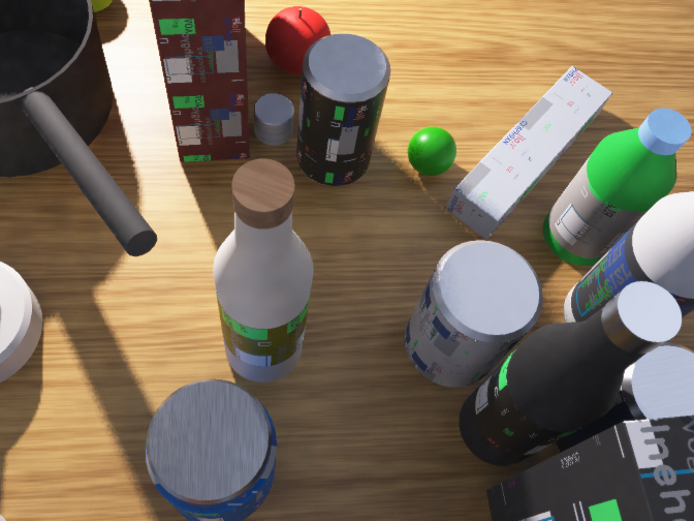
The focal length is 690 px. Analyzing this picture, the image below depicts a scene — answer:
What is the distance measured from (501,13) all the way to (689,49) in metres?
0.199

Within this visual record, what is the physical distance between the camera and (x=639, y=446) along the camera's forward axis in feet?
1.015

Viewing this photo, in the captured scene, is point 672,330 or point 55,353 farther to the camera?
point 55,353

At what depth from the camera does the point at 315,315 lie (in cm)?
55.1

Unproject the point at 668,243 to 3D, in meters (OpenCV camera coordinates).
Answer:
(0.202, -0.011, 0.439)

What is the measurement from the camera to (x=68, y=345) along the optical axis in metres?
0.518

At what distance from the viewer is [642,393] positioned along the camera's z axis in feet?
1.380

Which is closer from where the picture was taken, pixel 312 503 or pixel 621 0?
pixel 312 503

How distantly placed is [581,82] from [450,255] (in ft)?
0.940

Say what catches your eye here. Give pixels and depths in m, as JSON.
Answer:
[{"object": "cylinder", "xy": [274, 119], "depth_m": 0.594}, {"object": "can", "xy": [340, 108], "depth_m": 0.507}, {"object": "bottle", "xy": [262, 275], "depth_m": 0.377}]

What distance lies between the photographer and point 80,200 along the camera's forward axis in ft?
1.883

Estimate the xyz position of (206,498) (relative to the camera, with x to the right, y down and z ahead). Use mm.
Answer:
(-79, 134, 385)

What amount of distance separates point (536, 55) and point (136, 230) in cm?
46.2

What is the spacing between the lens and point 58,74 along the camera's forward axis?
1.680 ft

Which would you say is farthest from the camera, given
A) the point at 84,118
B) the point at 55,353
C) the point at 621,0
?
the point at 621,0

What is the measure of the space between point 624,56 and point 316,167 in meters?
0.360

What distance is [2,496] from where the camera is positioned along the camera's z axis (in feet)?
1.532

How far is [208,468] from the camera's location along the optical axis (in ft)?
1.285
